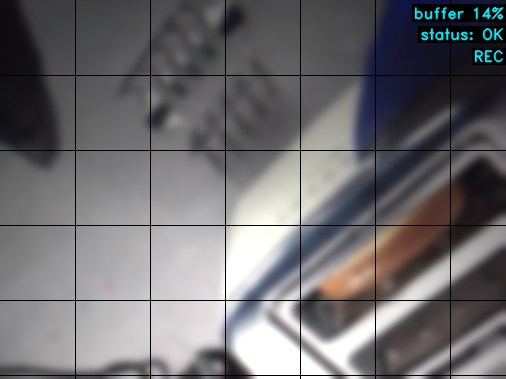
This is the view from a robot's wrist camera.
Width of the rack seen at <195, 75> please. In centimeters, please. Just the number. 8.7
